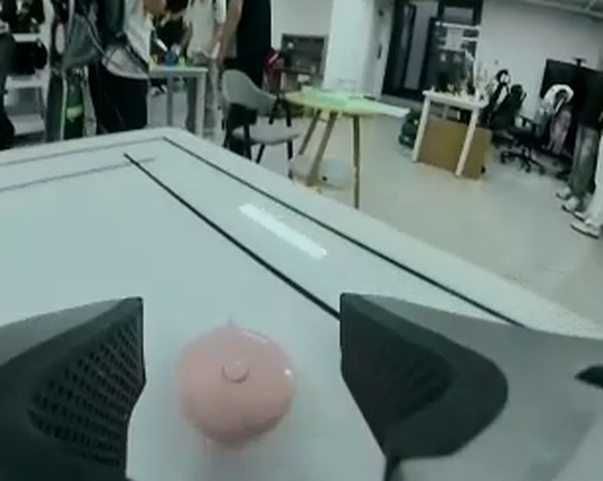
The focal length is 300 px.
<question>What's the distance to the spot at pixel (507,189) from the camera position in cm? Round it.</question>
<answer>297</answer>
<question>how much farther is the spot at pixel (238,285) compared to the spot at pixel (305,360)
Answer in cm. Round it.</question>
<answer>3</answer>
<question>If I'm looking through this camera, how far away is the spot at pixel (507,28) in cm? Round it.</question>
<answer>421</answer>
